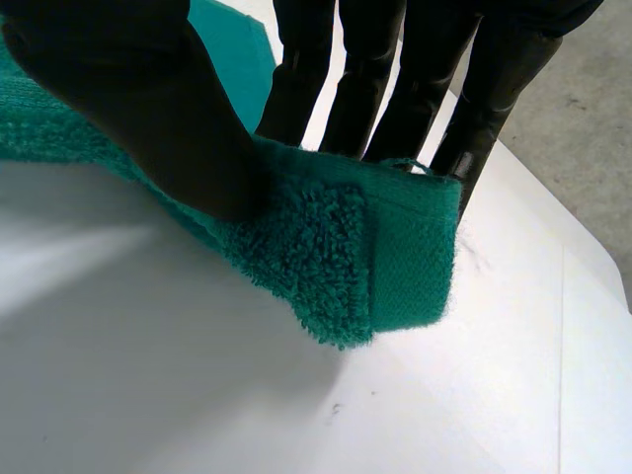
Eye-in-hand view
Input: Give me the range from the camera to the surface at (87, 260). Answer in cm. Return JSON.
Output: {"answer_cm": 14.7}
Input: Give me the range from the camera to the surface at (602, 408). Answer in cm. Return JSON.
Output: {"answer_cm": 30.0}
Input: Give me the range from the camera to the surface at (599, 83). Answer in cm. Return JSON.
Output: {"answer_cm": 54.2}
